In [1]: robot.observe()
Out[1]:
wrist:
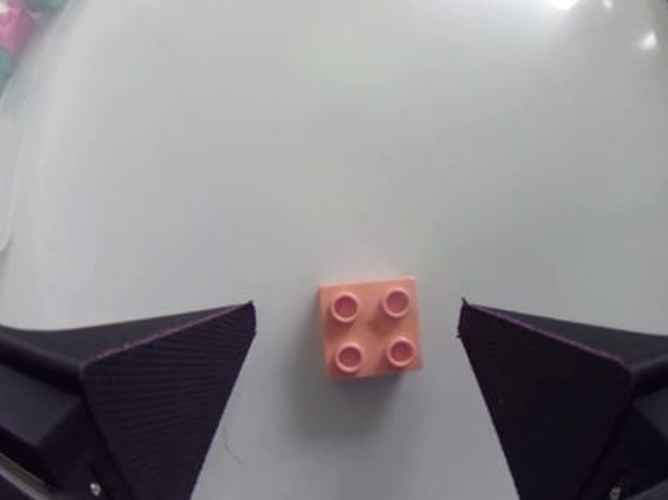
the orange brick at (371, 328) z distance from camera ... 11.0 centimetres
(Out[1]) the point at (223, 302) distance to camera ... 13.1 centimetres
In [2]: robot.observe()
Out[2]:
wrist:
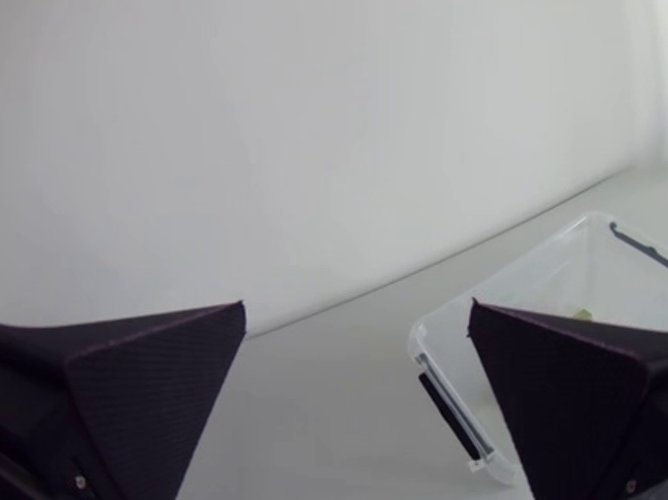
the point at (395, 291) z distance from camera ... 64.2 centimetres
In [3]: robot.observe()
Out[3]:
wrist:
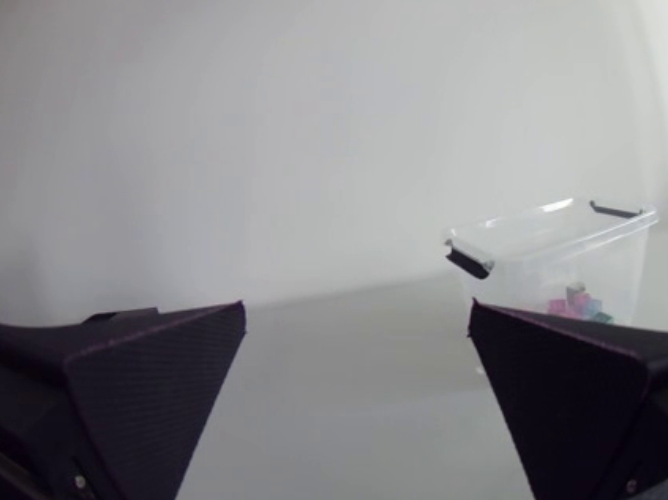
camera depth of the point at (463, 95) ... 70.2 centimetres
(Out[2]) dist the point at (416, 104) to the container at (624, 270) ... 38.0 centimetres
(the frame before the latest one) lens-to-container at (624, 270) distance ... 32.3 centimetres
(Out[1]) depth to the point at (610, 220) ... 13.8 centimetres
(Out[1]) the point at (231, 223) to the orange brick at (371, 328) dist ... 6.7 centimetres
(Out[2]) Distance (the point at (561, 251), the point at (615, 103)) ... 49.6 centimetres
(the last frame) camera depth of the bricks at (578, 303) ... 36.0 centimetres
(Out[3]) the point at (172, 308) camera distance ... 86.9 centimetres
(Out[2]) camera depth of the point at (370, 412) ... 46.4 centimetres
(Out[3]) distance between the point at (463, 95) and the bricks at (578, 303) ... 53.6 centimetres
